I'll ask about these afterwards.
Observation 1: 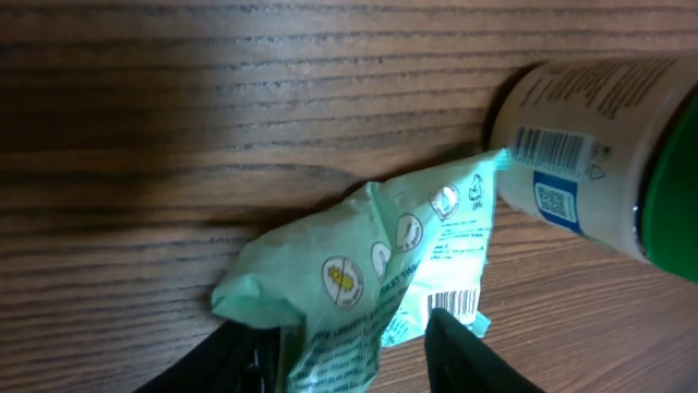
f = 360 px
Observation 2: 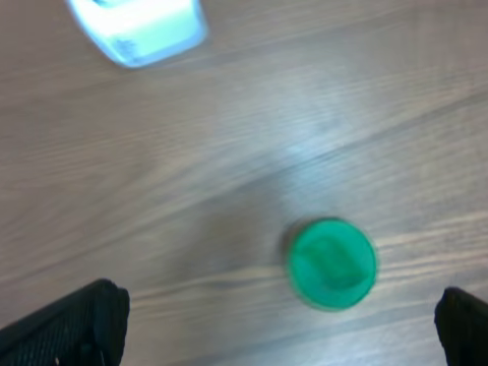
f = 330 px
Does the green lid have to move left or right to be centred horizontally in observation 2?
left
